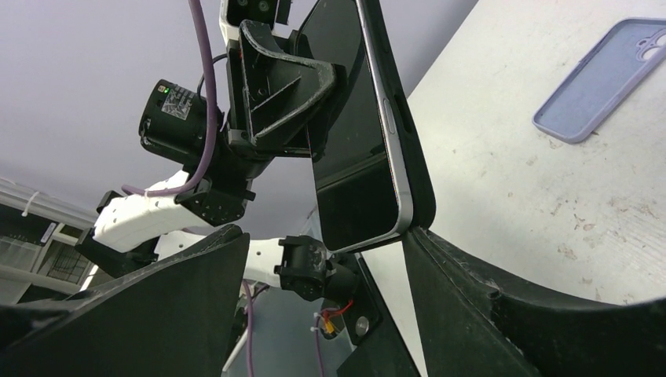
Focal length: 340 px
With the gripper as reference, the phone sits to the right.
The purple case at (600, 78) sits 427 mm from the gripper's fingertips.
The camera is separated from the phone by 174 mm.
